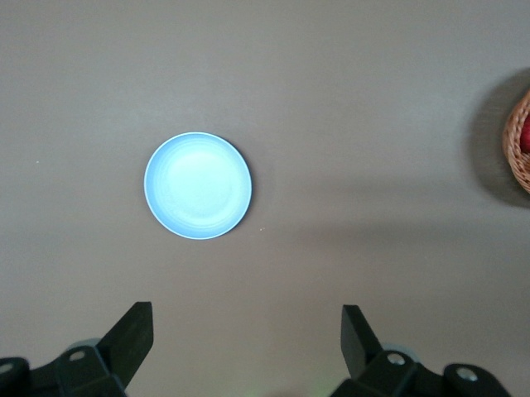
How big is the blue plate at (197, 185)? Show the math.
Actual size ~ 19.8 cm
Edges: (144, 185), (251, 185)
Size in the image = 251 - 144 = 107 px
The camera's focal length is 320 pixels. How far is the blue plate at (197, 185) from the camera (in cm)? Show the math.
Depth = focal length * actual size / size in the image = 320 * 19.8 / 107 = 59.2 cm
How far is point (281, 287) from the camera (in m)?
0.640
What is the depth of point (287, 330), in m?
0.655
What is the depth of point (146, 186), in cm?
58.9
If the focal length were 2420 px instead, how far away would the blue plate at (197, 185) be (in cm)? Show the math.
Depth = focal length * actual size / size in the image = 2420 * 19.8 / 107 = 447.8 cm
